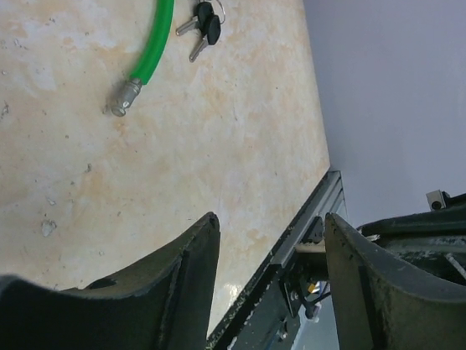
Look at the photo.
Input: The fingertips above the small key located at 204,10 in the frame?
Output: no
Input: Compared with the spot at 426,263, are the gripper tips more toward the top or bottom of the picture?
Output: top
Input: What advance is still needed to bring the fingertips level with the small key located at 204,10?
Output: approximately 24.8 cm
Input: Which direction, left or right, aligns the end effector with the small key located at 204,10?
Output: left
